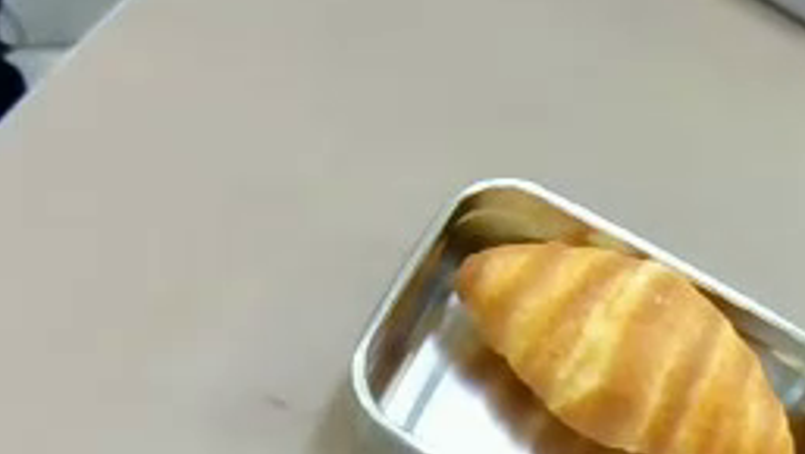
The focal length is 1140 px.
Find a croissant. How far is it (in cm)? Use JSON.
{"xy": [615, 339], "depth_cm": 42.0}
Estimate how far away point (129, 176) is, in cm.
44.9
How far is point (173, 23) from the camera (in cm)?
49.6
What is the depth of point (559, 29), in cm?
57.0
